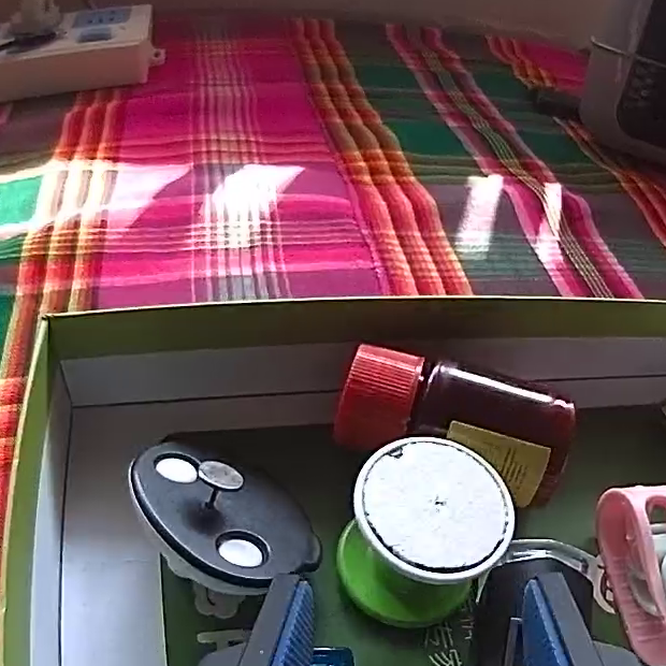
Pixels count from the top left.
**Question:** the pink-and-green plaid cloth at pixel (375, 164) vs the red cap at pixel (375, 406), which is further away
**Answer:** The pink-and-green plaid cloth

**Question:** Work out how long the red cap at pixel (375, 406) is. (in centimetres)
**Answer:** 2.6 centimetres

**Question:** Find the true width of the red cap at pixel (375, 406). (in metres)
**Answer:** 0.018 metres

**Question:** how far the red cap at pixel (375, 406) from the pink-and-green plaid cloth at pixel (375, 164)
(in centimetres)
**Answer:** 16.4 centimetres

